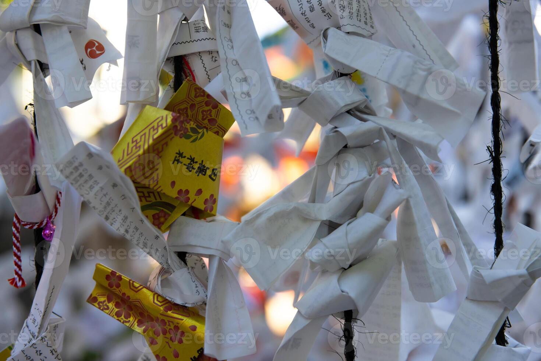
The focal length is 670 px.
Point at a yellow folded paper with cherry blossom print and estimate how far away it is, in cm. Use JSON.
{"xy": [176, 154], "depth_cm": 32.0}
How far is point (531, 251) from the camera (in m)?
0.33
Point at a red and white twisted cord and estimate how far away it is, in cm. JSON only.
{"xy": [17, 241], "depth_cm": 37.4}
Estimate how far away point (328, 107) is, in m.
0.34
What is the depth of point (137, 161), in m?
0.31
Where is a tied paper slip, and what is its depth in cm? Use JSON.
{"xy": [409, 81], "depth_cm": 31.3}
